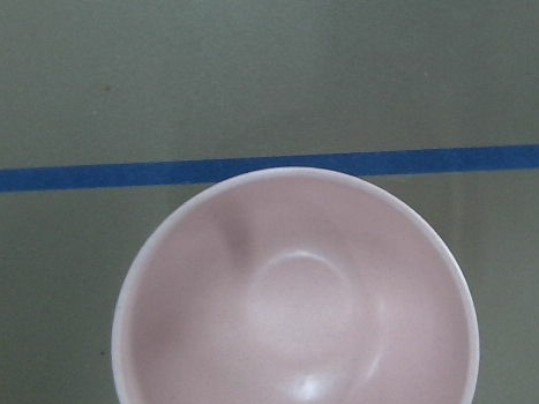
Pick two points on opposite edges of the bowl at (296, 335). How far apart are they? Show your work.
Physical size ≈ 12.2 cm
Opposite edges: (113, 323), (476, 323)
Size in pixels = 476 - 113 = 363 px
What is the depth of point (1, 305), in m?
0.234
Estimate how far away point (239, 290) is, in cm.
21.6
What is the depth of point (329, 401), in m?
0.211
